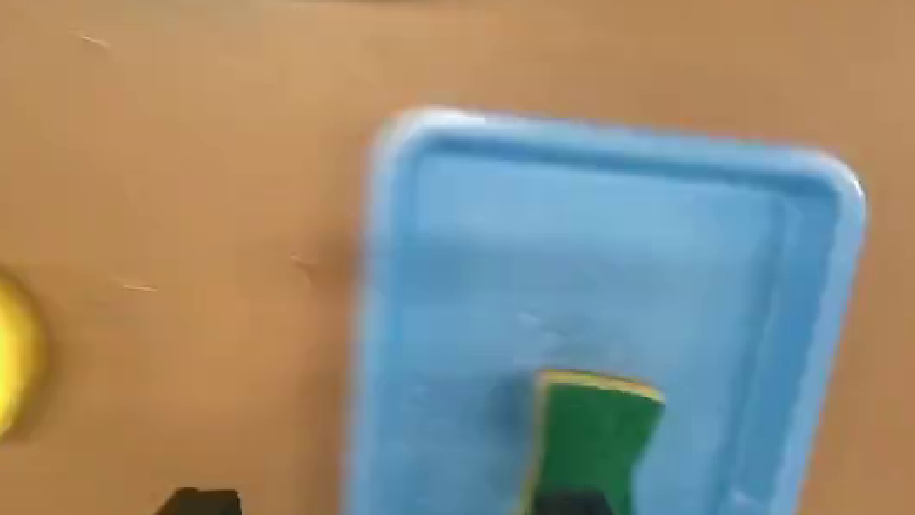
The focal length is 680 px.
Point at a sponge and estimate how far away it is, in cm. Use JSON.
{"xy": [594, 420], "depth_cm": 38.5}
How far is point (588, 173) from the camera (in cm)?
37.1
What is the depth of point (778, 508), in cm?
38.8
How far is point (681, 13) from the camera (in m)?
0.356
